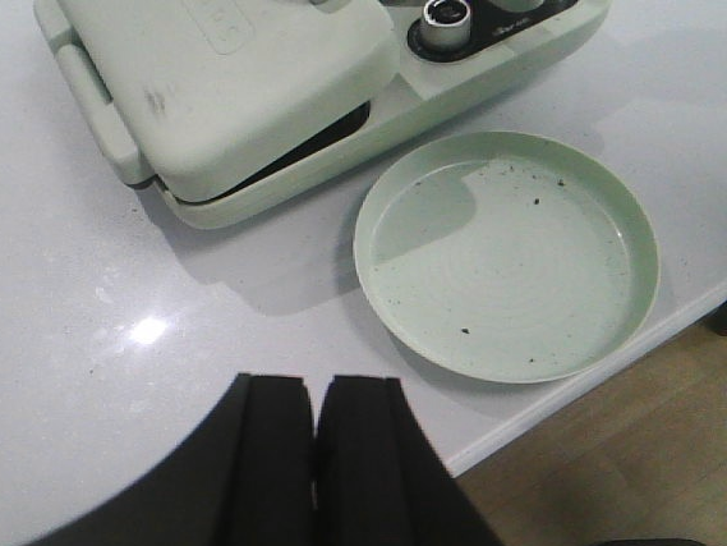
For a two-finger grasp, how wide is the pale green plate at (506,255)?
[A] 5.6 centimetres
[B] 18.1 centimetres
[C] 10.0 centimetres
B
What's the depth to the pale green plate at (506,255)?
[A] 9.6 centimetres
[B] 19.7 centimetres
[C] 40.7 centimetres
C
